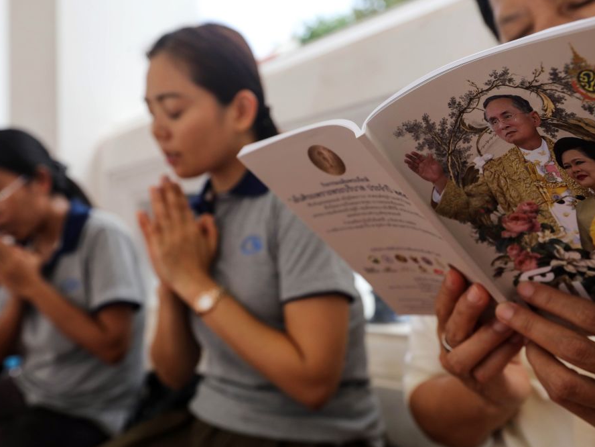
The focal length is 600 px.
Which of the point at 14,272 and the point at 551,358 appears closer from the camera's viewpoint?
the point at 551,358

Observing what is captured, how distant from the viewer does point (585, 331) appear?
0.54m

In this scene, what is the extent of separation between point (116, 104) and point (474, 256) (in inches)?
77.8

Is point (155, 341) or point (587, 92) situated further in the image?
point (155, 341)

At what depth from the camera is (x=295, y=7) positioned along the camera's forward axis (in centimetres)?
162

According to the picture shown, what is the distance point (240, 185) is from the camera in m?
0.98

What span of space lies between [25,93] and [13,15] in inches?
12.6

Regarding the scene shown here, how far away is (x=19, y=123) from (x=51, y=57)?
0.30m

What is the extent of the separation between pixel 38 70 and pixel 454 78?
6.97ft

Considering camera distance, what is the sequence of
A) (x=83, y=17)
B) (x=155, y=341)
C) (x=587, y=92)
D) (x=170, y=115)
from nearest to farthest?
(x=587, y=92) < (x=170, y=115) < (x=155, y=341) < (x=83, y=17)

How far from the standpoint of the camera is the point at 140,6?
2233 mm

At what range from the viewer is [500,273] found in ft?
1.84

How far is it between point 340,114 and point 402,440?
677 mm

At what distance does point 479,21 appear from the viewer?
3.33 feet

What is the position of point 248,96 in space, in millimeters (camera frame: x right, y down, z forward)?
(-74, -195, 914)

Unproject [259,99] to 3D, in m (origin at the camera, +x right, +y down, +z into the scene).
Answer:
(-0.06, -0.19, 0.93)

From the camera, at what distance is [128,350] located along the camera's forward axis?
1.43m

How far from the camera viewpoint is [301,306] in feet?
2.87

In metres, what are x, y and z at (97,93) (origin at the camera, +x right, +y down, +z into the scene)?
(-0.74, -0.48, 2.23)

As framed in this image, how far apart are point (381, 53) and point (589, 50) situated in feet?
2.77

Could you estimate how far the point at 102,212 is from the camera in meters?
1.53

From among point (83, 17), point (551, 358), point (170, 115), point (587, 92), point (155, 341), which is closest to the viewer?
point (587, 92)

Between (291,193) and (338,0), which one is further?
(338,0)
